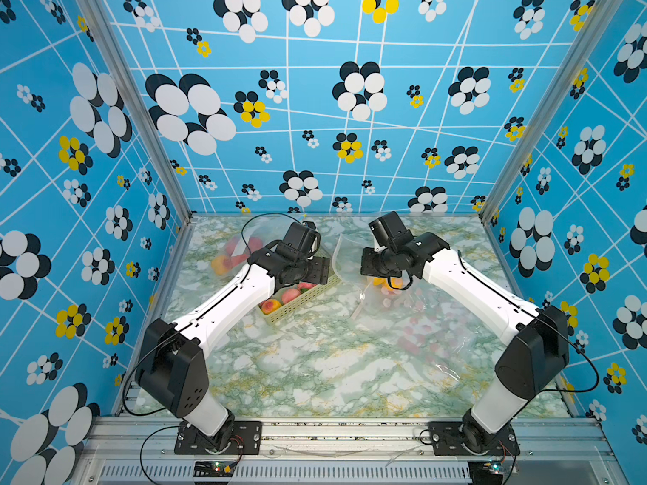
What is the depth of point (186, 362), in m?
0.418
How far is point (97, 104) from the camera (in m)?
0.769
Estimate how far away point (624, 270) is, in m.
0.708
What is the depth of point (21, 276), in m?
0.584
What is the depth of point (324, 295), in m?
1.003
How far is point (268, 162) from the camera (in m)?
1.093
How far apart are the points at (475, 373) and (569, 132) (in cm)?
71.8
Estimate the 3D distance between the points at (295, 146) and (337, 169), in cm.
17.6
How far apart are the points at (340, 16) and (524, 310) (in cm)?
77.3
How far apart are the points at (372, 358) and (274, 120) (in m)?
0.767
